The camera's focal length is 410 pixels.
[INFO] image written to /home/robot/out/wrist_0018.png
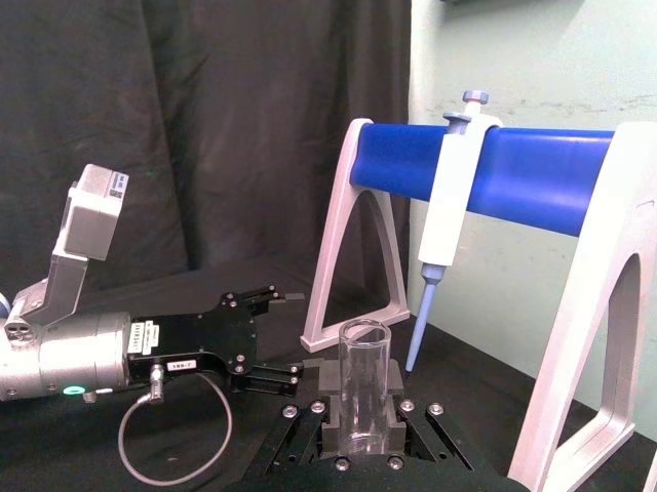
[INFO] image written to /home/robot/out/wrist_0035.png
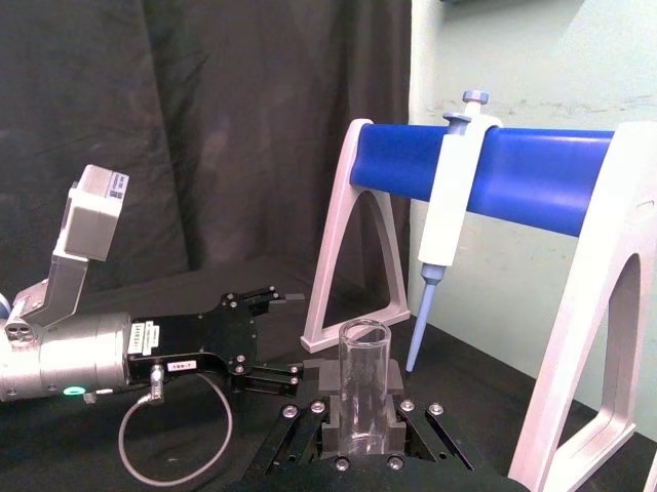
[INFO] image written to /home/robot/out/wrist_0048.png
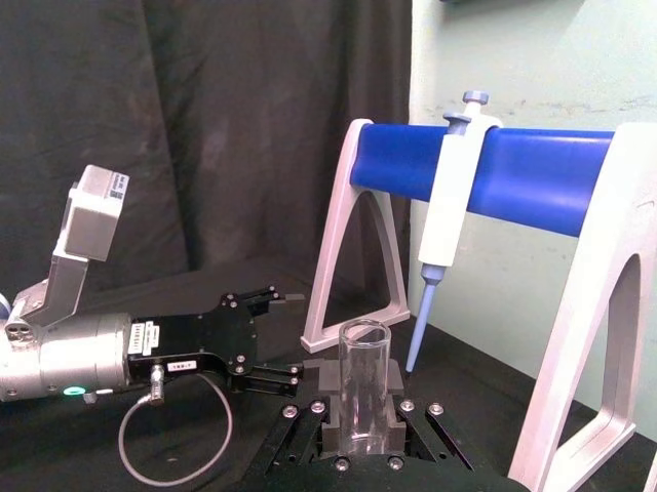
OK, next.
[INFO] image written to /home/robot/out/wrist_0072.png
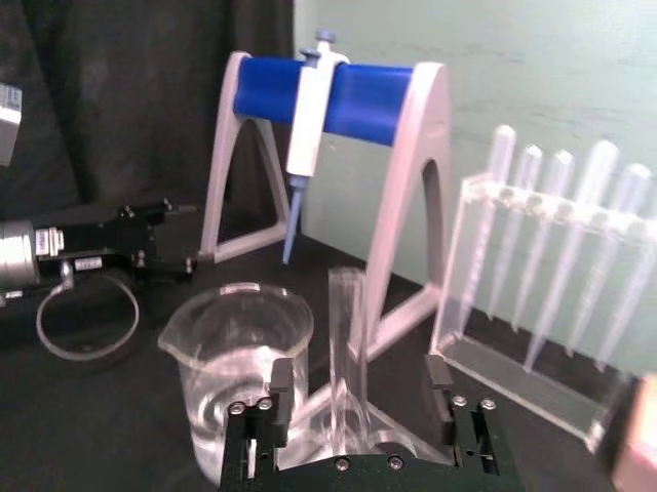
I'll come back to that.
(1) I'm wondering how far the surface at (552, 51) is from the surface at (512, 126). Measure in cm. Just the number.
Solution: 12.1
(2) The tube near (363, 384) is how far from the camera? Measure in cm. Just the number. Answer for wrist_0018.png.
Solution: 13.6
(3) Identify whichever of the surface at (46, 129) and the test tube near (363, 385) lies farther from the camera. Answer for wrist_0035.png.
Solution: surface at (46, 129)
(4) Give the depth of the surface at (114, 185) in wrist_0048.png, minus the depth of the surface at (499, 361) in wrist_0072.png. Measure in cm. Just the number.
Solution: -18.0
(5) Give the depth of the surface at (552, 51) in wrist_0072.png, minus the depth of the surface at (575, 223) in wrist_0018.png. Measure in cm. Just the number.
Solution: 34.5
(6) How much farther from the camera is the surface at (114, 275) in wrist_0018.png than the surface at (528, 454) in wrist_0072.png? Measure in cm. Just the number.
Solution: 36.1
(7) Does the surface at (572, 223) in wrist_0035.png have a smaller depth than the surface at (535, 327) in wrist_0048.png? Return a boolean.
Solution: true
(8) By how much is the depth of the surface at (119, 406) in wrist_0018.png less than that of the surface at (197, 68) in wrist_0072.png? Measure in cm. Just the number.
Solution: 38.1
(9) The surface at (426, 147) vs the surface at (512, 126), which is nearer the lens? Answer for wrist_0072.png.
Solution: surface at (426, 147)
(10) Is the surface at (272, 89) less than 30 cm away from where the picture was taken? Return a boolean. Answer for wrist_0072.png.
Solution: false
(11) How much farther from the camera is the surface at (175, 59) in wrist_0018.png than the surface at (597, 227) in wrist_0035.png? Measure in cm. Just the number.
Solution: 39.1
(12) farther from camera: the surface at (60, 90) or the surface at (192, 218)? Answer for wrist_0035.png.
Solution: surface at (192, 218)
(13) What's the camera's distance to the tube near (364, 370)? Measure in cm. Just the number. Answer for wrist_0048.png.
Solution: 13.4
